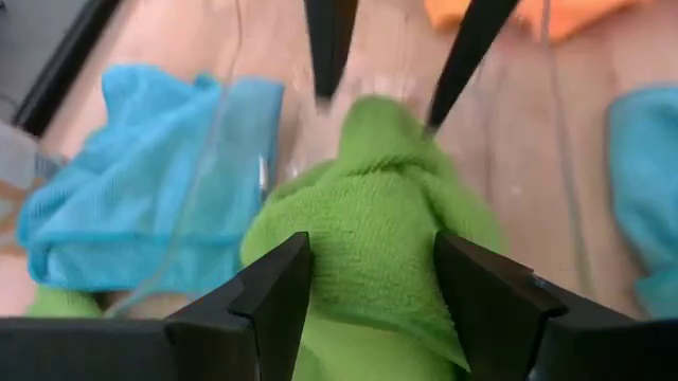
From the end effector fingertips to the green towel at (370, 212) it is 1.3 cm.
